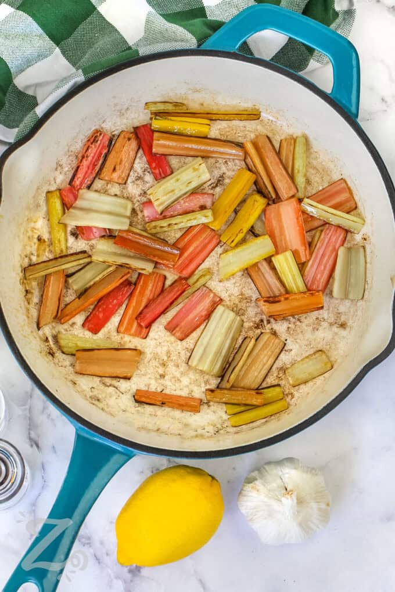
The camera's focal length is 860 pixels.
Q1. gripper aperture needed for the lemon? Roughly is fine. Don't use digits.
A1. Six centimetres

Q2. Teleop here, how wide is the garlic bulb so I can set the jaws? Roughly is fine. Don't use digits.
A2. Six centimetres

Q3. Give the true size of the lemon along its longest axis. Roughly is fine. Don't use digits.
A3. Eight centimetres

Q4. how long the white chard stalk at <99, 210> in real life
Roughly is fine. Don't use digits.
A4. Five centimetres

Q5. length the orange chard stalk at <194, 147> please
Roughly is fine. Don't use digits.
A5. Six centimetres

